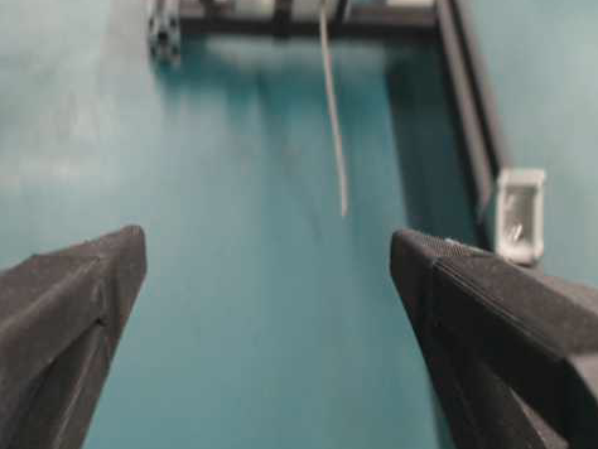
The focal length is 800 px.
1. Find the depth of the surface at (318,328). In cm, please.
36.4 centimeters
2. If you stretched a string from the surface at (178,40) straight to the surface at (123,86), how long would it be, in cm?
4.2 centimeters
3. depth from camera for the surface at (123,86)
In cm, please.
46.1 centimeters
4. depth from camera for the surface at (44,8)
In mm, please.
504 millimeters
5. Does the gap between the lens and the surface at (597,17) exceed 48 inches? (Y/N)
N
